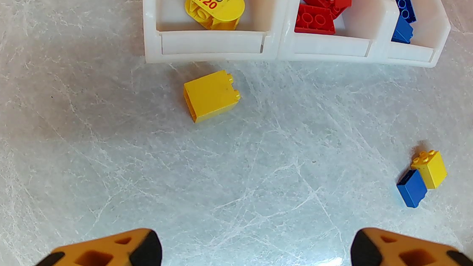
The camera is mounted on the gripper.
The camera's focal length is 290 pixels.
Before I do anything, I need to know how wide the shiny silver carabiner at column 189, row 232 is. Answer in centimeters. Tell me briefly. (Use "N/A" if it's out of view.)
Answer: N/A
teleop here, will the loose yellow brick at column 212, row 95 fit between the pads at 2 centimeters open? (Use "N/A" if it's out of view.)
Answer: no
